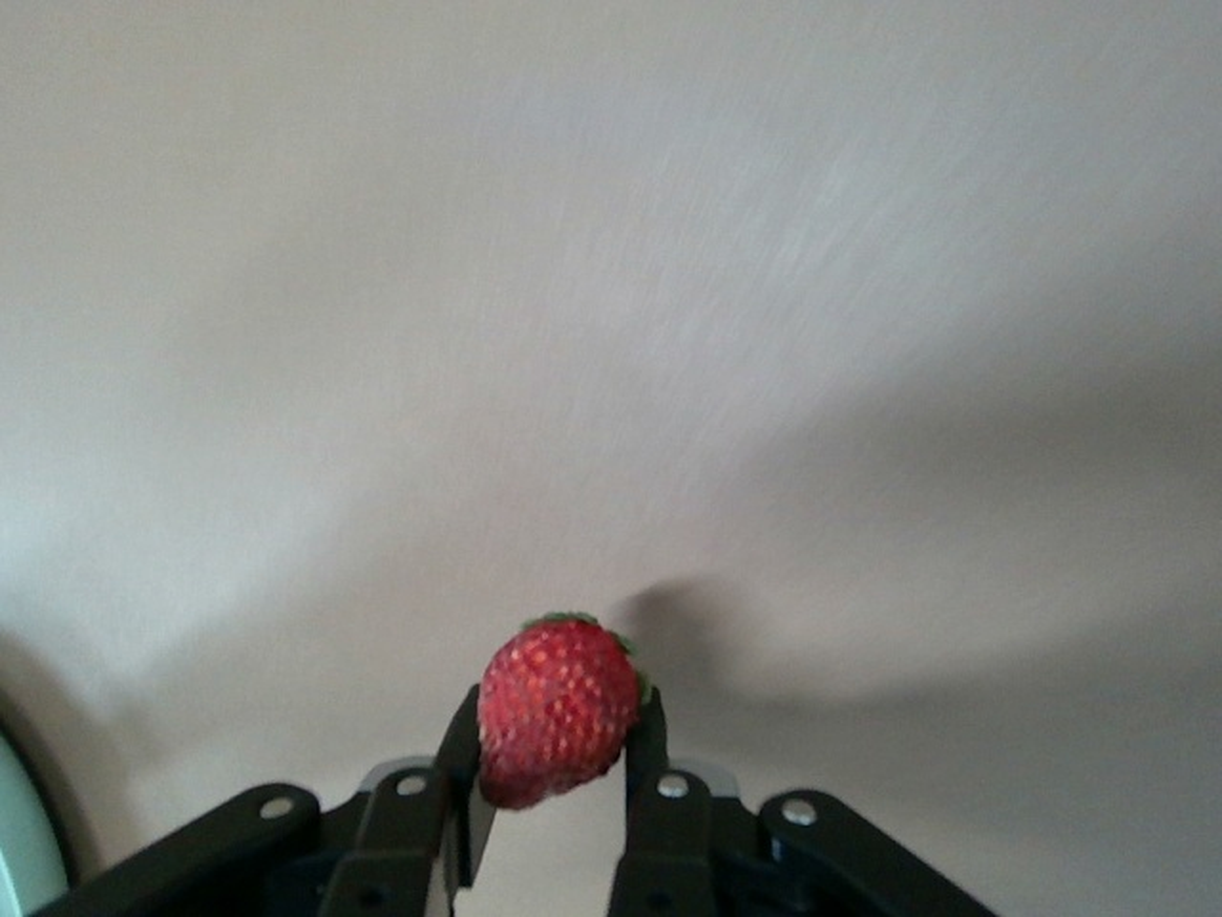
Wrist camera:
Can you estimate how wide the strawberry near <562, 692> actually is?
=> 30 millimeters
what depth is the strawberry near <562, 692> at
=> 127 millimeters
